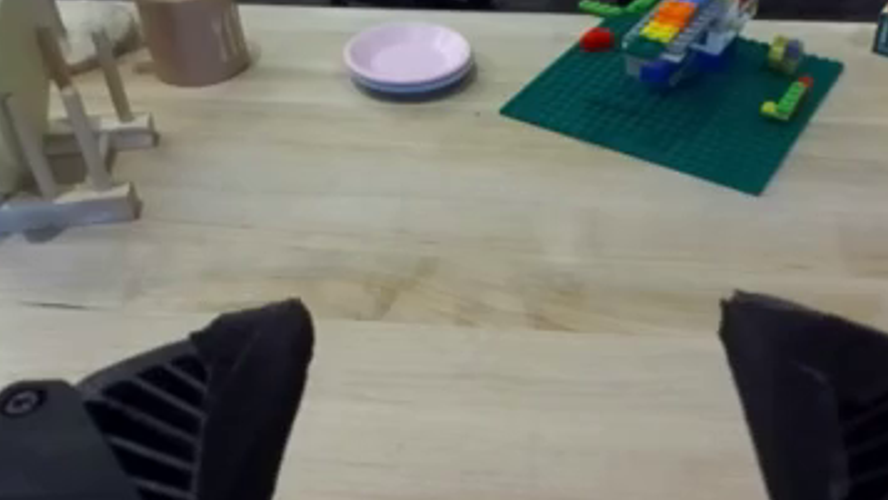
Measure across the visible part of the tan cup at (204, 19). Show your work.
Physical size ≈ 5.6 cm
Opposite edges: (146, 35), (237, 11)
Size in the image = sqrt((237 - 146)^2 + (35 - 11)^2) = 94 px
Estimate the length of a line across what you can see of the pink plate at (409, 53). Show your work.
Physical size ≈ 7.9 cm
Opposite edges: (344, 54), (471, 54)
Size in the image = 471 - 344 = 127 px
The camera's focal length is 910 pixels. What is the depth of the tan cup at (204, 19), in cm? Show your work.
Depth = focal length * physical size / size in the image = 910 * 5.6 / 94 = 54.2 cm
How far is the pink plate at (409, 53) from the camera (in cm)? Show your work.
Depth = focal length * physical size / size in the image = 910 * 7.9 / 127 = 56.6 cm
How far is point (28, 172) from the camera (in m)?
0.449
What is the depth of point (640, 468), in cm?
34.4
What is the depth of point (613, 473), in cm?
34.3
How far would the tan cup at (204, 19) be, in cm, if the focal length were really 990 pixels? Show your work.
Depth = focal length * physical size / size in the image = 990 * 5.6 / 94 = 59.0 cm
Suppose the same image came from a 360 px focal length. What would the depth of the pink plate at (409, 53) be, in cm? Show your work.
Depth = focal length * physical size / size in the image = 360 * 7.9 / 127 = 22.4 cm
